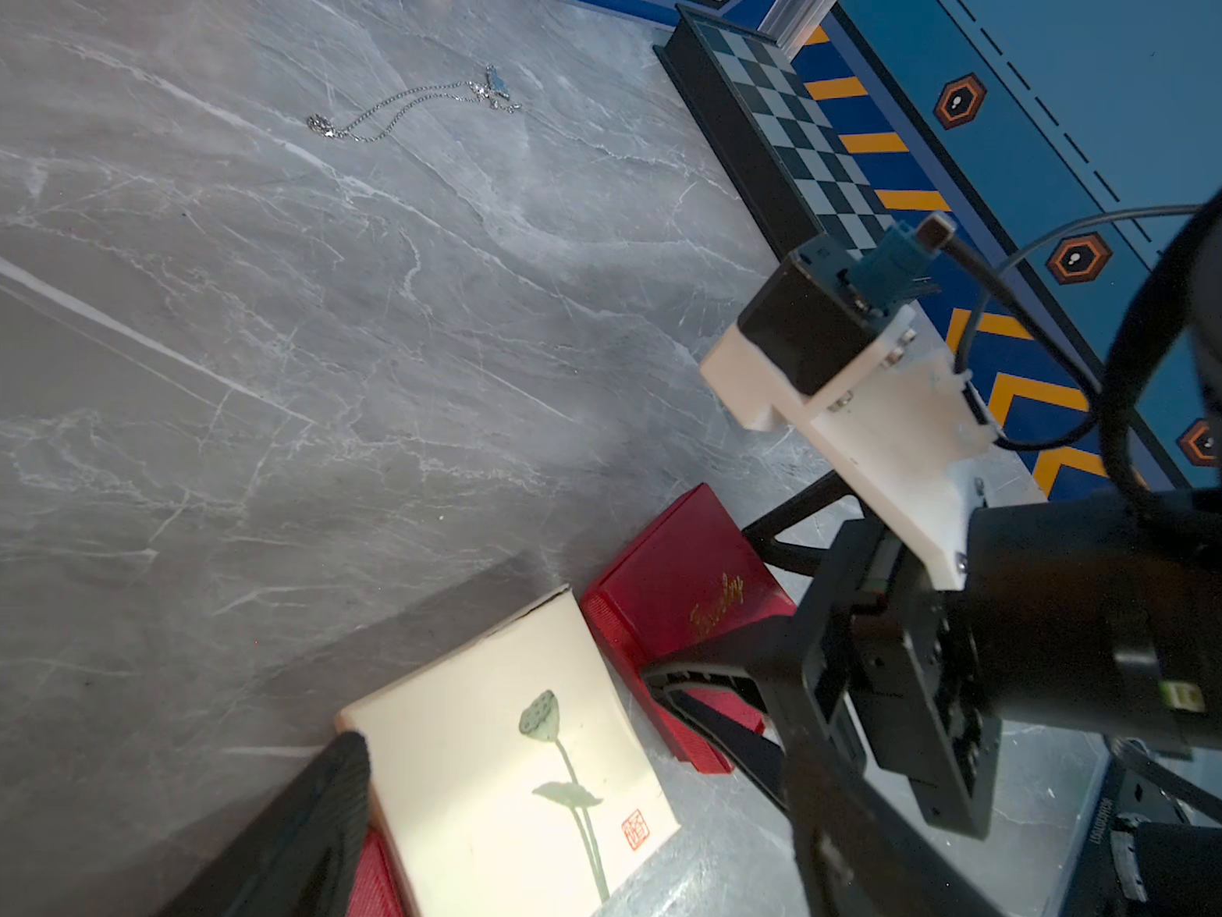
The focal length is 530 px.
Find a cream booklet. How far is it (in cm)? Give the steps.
Pixel: (521, 808)
Edges: (389, 842), (632, 730)
Size in pixels = sqrt((632 - 389)^2 + (842 - 730)^2) = 268 px
Actual size: about 8.5 cm
Depth = focal length * actual size / size in pixels = 530 * 8.5 / 268 = 16.8 cm
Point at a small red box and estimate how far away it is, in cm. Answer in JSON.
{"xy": [687, 583], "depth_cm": 23.3}
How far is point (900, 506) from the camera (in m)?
0.14
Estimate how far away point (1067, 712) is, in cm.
13.3
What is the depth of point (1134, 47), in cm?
46.3
